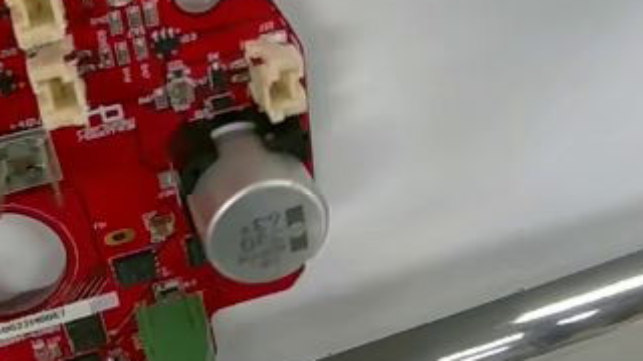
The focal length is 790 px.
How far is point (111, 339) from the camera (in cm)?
12.0
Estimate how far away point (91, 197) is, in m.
0.105
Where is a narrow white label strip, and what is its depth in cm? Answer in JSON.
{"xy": [3, 333], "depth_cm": 11.5}
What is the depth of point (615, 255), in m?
0.134
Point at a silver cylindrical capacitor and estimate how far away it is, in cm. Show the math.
Pixel: (250, 213)
Edges: (226, 125), (284, 276)
Size in pixels = √((284 - 226)² + (276 - 125)²) = 162 px
Physical size ≈ 2.0 cm
Depth = focal length · physical size / size in pixels = 790 · 2.0 / 162 = 9.8 cm
